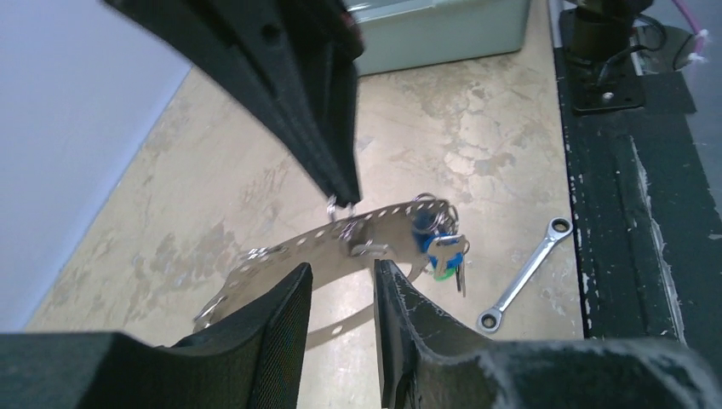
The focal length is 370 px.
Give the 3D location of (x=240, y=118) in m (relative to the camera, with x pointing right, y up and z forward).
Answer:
(-0.219, 0.156, 0.634)

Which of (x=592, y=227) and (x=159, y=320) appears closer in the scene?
(x=592, y=227)

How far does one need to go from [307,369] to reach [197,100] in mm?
579

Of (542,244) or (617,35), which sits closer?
(542,244)

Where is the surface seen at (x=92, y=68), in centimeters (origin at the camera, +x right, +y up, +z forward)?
(-48.4, 24.5, 63.7)

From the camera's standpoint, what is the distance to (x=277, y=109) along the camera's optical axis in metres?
0.16

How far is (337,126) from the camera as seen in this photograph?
0.597 ft

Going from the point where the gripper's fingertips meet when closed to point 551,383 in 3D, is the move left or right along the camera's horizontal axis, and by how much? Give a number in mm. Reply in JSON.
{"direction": "right", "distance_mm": 24}

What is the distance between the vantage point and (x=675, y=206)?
1.089 feet

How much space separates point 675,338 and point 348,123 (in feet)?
0.99

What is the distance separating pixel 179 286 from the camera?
1.538 ft

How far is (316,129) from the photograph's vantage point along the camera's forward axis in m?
0.16

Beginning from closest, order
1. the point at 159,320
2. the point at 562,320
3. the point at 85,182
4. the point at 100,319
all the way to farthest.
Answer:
the point at 562,320 < the point at 159,320 < the point at 100,319 < the point at 85,182

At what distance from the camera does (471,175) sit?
427mm

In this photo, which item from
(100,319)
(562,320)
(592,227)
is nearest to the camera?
(562,320)

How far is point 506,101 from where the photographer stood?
47.2cm

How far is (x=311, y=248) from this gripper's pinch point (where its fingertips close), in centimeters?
3.8

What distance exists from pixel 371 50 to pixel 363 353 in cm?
41.5

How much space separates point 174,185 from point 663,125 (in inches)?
26.02

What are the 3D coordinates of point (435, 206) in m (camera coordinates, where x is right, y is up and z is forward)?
(0.039, 0.001, 0.210)

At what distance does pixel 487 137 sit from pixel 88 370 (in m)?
0.46

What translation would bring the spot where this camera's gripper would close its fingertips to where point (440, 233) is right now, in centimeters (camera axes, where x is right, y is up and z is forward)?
(5.2, 0.9, 6.8)

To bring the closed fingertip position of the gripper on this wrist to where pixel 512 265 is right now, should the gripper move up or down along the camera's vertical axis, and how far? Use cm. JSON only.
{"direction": "down", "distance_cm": 3.2}

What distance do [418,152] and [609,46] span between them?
0.24m

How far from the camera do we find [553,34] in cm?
51.2

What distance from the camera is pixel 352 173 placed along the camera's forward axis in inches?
7.02

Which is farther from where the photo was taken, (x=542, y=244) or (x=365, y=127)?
(x=365, y=127)
